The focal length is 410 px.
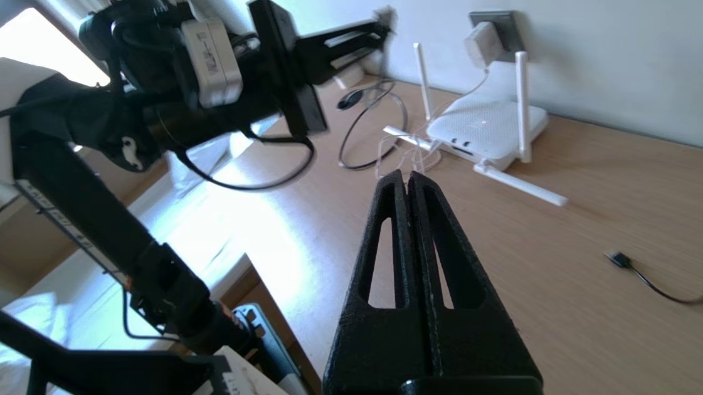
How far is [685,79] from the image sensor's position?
44.0 cm

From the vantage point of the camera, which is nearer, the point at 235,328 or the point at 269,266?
the point at 235,328

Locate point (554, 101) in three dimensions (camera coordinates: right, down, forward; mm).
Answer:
(324, -153, 636)

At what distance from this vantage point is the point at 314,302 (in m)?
0.68

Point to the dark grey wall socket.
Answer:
(499, 24)

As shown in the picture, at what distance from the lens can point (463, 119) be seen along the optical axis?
72.7 centimetres

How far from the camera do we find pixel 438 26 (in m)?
0.74

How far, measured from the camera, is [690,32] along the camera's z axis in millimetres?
401

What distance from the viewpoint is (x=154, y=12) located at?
0.37 metres

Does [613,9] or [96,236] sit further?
[96,236]

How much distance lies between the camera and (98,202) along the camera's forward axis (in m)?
0.53

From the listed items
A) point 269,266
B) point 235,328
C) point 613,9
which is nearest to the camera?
point 613,9

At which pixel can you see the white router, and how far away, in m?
(490,125), 0.675 m

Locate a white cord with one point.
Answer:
(415, 156)

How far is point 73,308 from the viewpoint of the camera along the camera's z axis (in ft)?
6.58

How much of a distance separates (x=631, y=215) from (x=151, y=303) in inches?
25.78

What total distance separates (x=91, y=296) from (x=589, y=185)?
2.15 metres

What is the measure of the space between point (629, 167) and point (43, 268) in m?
2.99

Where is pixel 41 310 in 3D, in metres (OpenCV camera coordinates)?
(-1.441, 0.528, 1.969)

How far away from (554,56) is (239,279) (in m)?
1.21
